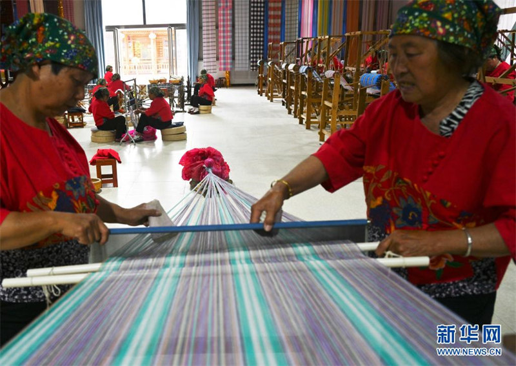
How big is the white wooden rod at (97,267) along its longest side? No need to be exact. It measures roughly 0.7 m.
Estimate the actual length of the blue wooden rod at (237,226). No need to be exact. Looks like 0.6 m.
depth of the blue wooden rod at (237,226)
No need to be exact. Somewhere near 1.5 m.
